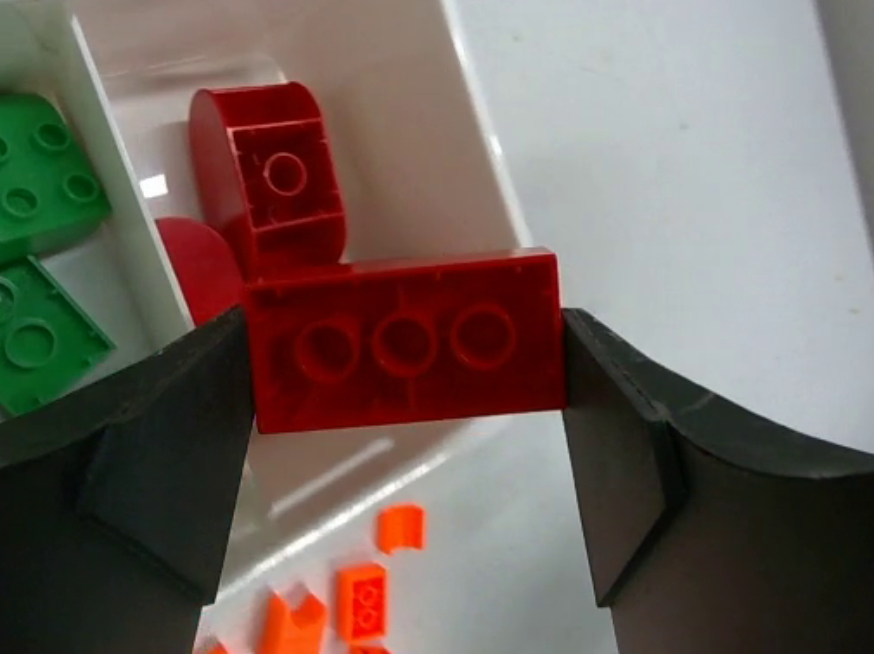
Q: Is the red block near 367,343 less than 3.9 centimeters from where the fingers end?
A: yes
